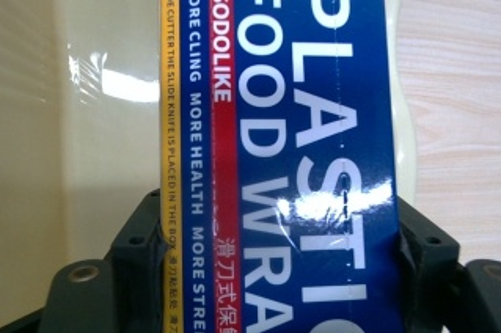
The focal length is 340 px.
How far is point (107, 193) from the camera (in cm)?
24.3
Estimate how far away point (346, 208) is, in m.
0.080
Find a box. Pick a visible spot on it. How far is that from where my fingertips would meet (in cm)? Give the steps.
Where the fingertips would meet: pixel (263, 211), depth ~ 11.4 cm
Box: pixel (281, 217), depth ~ 7.9 cm
Forward = object depth - fingertip depth = 7.9 - 11.4 = -3.5 cm
Right of the fingertips ~ 0.1 cm
Down from the fingertips ~ -0.1 cm
Straight-line distance = sqrt(forward**2 + right**2 + down**2) = sqrt((-3.5)**2 + 0.1**2 + (-0.1)**2) = 3.5 cm
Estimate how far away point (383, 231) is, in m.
0.080
